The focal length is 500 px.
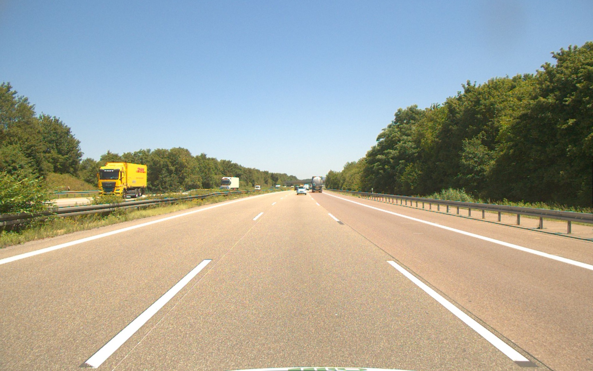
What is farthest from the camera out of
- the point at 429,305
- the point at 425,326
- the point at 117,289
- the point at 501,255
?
the point at 501,255

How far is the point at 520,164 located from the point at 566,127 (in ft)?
16.9

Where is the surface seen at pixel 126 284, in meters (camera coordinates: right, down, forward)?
(-2.68, 1.49, 7.62)

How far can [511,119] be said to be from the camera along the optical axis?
4259cm

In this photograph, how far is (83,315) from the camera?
5.81m

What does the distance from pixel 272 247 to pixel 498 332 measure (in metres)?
7.85

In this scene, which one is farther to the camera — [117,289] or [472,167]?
[472,167]

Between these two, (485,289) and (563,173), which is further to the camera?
(563,173)

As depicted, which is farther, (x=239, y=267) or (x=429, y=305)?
(x=239, y=267)

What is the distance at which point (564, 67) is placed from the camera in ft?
123

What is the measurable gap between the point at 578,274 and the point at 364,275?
3.97 meters

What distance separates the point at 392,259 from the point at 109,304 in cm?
618

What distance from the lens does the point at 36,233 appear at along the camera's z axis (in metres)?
14.5

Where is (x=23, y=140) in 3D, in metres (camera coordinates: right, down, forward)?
(-32.99, -4.78, 59.11)

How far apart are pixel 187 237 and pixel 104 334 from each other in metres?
9.69

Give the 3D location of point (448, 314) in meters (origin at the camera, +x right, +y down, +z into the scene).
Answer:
(1.82, 1.55, 6.15)

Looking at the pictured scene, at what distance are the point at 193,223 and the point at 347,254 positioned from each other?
10.2 metres

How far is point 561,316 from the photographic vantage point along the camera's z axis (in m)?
6.05

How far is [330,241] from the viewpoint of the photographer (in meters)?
14.1

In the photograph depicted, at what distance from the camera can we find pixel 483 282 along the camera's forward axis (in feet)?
27.0

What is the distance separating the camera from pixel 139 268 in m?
9.13

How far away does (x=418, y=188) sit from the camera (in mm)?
62293

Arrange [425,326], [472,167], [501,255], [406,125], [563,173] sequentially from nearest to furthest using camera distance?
[425,326] < [501,255] < [563,173] < [472,167] < [406,125]
